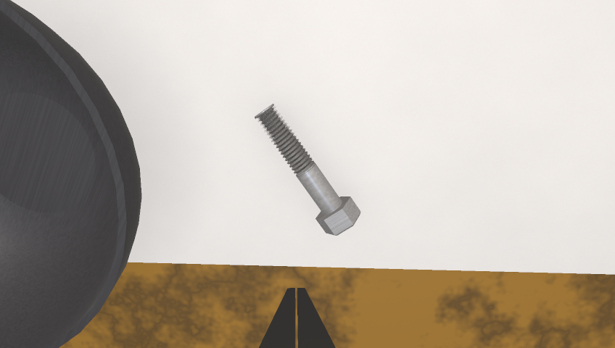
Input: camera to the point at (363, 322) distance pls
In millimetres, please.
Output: 216 mm
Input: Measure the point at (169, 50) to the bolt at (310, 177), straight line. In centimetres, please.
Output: 9.4 cm
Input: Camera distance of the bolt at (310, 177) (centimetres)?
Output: 17.8 cm
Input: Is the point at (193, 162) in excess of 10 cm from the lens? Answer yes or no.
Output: Yes
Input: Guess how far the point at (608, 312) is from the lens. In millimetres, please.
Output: 207 mm
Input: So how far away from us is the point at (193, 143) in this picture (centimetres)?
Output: 19.2 cm
